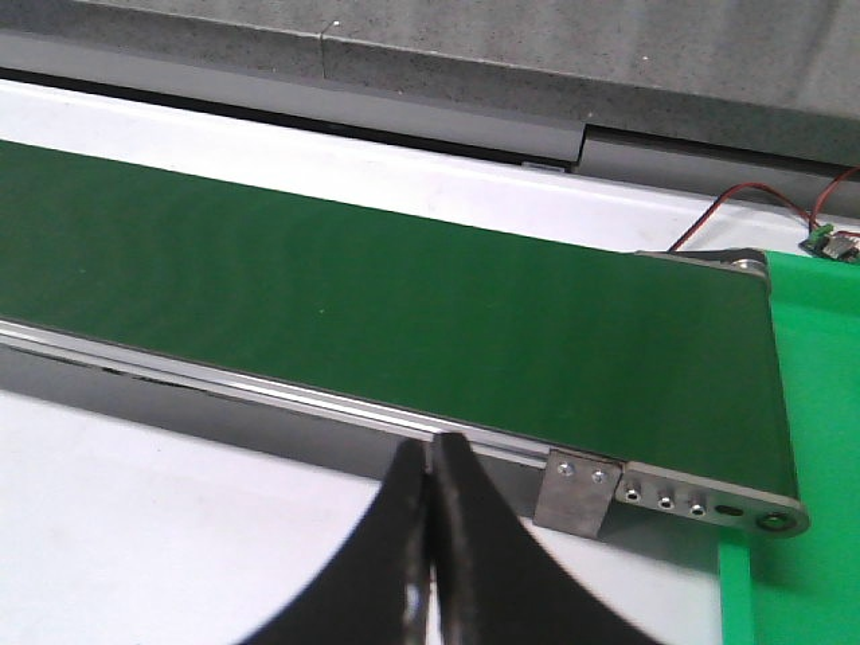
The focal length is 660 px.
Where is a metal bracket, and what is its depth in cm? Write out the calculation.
Location: (581, 483)
Edge pixels: (542, 484), (610, 501)
Span in the image = √((610 − 542)² + (501 − 484)²) = 70 px
Physical span ≈ 3.3 cm
Depth = focal length × physical span / span in the image = 660 × 3.3 / 70 = 31.1 cm
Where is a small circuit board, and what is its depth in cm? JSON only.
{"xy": [828, 245], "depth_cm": 51.0}
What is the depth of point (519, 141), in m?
0.584
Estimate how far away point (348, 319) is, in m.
0.359
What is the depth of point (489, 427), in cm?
31.4
